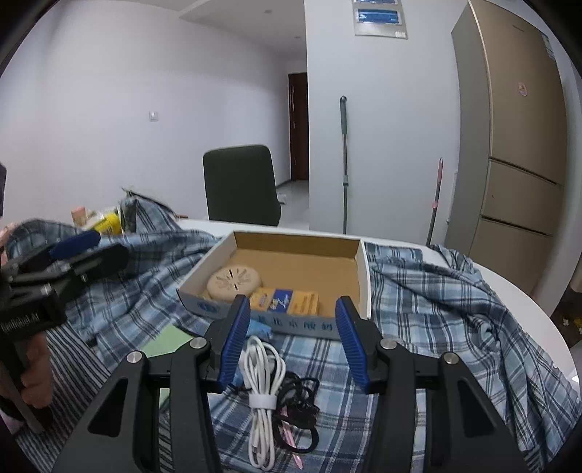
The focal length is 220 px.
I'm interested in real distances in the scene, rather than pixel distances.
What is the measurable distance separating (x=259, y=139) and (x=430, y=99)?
2.591 meters

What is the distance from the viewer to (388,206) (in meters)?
1.305

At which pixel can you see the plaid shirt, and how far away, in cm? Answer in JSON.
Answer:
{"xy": [429, 302], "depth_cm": 28.0}

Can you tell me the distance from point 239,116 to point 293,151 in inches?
65.88

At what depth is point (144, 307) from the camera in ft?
0.896

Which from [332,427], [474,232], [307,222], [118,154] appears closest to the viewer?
[332,427]

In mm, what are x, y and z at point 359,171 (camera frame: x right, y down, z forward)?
(429, -440, 1289)

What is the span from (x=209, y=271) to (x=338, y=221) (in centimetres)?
124.6

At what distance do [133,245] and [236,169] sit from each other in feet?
2.725

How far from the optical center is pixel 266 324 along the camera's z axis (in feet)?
0.816

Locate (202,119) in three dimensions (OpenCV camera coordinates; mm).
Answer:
(-912, -1284, 1941)

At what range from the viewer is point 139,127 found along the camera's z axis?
4.294 ft

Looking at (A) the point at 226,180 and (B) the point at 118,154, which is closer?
(A) the point at 226,180

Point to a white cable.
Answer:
(262, 382)

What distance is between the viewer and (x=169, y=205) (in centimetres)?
184.6

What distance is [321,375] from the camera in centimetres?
20.1

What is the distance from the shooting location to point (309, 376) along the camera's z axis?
0.657ft

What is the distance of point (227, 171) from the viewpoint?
1.055 metres

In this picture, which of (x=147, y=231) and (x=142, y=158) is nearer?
(x=147, y=231)
